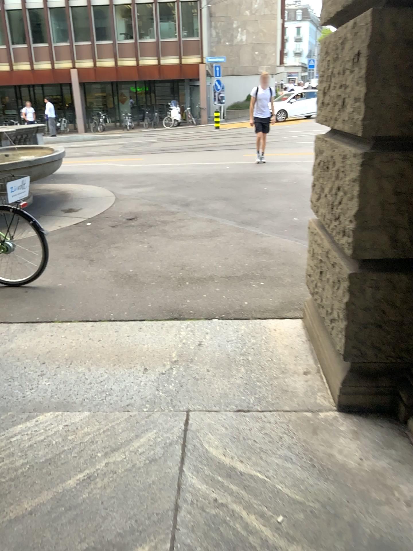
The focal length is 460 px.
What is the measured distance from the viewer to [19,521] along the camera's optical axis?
1.70 m

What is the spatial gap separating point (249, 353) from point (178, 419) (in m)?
0.76

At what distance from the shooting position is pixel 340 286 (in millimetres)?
2100

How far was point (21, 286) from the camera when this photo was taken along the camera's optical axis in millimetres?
3951

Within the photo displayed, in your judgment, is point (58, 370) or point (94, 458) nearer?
point (94, 458)

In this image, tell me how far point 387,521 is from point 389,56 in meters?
1.70

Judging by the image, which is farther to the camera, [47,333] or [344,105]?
[47,333]

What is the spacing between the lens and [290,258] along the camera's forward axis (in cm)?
446

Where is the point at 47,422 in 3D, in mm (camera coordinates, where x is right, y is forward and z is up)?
(-762, 2215, -733)

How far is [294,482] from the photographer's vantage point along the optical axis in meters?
1.83

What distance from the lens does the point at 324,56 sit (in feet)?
7.65

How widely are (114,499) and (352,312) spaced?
128 centimetres

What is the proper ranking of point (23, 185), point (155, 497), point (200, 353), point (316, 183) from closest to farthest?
point (155, 497), point (316, 183), point (200, 353), point (23, 185)

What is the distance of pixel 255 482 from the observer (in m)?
1.83

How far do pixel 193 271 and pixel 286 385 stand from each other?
1.92 m

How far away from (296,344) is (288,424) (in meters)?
0.80

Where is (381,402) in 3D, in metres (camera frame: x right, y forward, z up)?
(0.85, 2.23, -0.64)

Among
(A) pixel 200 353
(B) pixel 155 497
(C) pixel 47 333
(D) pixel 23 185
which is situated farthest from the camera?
(D) pixel 23 185

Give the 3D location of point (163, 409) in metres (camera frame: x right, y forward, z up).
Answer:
(-0.21, 2.29, -0.69)

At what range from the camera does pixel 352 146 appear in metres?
2.00

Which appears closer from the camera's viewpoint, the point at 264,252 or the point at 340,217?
the point at 340,217

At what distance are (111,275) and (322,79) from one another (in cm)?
253

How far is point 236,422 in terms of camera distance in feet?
7.15
